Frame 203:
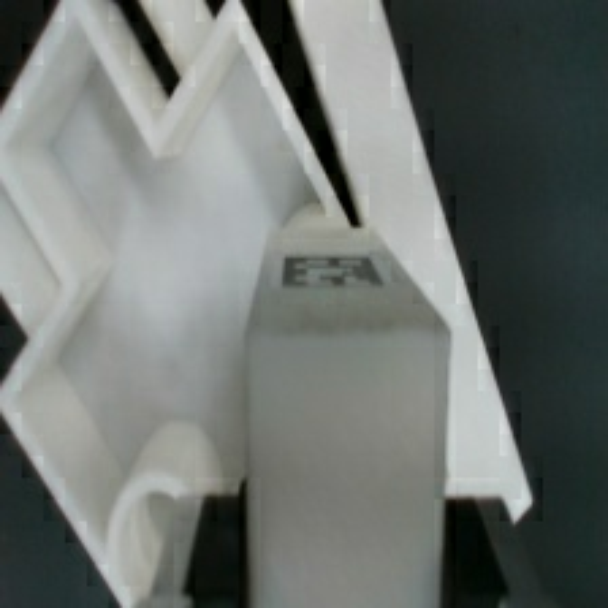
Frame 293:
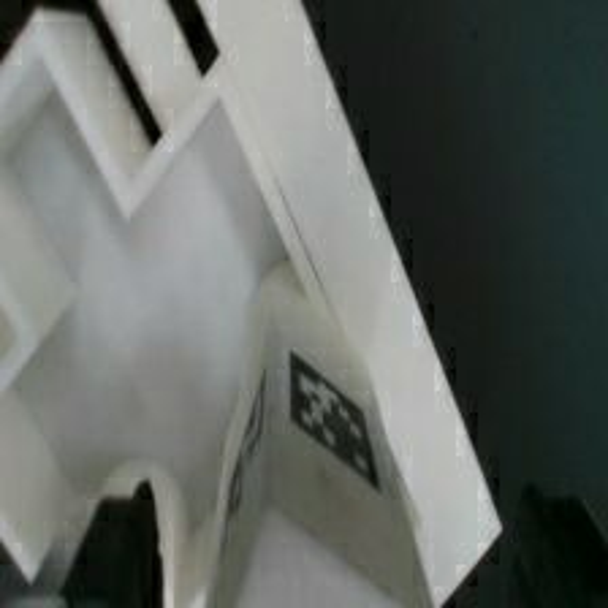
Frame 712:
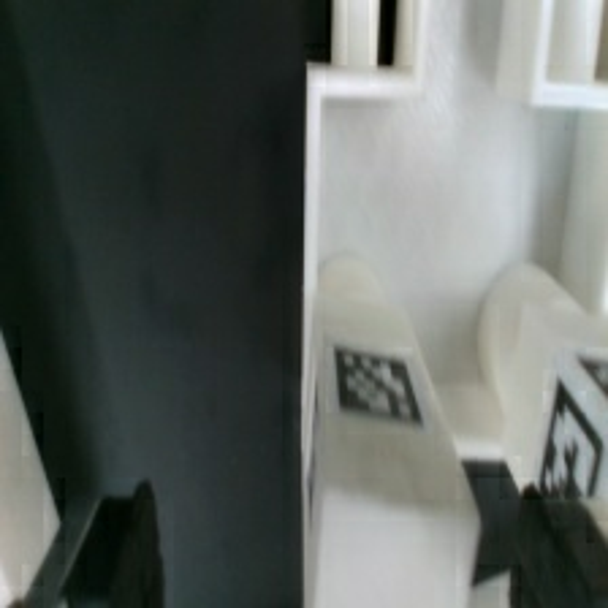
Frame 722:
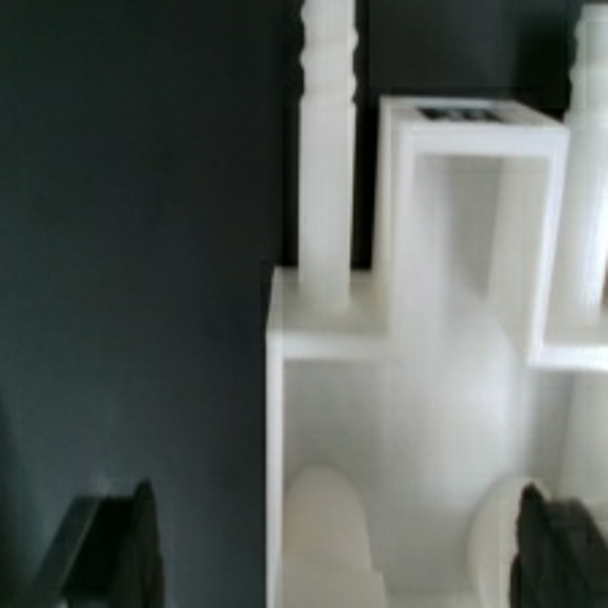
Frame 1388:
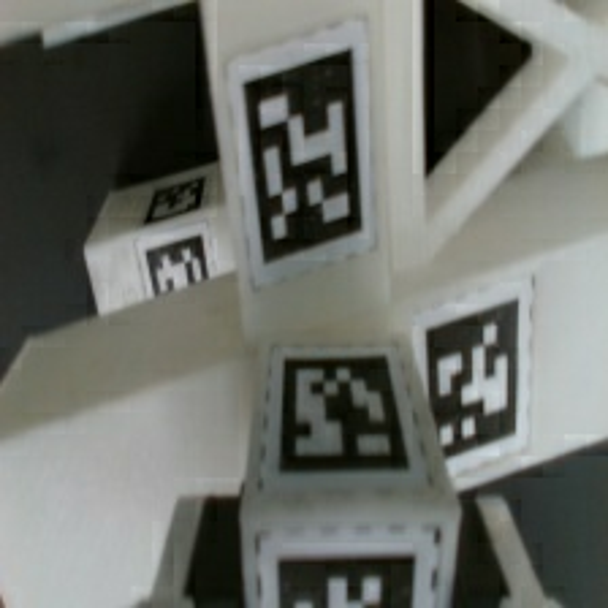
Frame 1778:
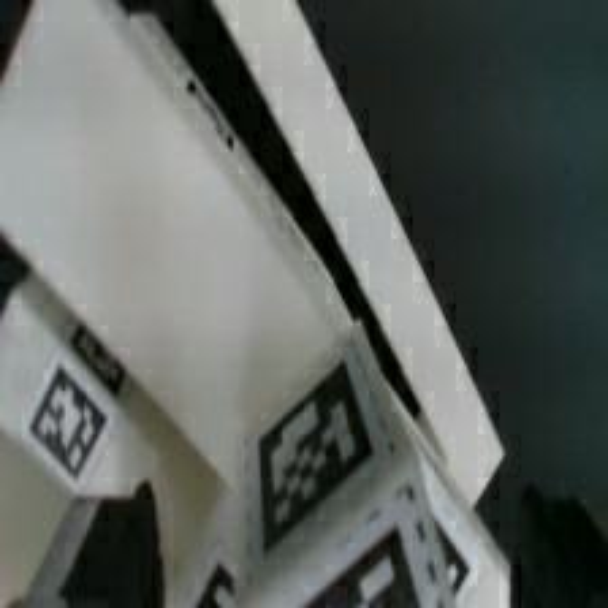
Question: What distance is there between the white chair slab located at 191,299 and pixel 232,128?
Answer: 0.100 metres

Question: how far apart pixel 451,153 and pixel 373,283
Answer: 0.060 metres

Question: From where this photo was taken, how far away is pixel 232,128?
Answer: 0.176 metres

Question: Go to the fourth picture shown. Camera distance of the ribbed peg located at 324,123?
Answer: 0.108 metres

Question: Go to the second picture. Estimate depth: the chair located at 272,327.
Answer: 0.106 metres

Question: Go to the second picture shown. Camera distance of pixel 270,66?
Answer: 0.111 metres

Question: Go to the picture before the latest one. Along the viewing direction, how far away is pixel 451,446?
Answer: 0.106 metres

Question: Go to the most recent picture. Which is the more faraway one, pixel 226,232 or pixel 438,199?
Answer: pixel 438,199

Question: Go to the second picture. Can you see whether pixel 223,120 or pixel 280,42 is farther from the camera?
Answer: pixel 223,120

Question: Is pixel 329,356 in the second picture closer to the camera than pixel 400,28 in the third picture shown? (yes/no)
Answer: yes

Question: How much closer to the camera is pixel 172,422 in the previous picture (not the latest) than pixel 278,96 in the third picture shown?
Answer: 0.066 metres

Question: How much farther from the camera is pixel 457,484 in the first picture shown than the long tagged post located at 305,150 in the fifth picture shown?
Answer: 0.052 metres

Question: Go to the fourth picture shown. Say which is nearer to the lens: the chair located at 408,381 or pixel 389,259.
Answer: pixel 389,259

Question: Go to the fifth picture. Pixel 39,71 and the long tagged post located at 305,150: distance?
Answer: 0.135 metres

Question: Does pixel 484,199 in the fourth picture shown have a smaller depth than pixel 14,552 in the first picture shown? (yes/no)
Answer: yes

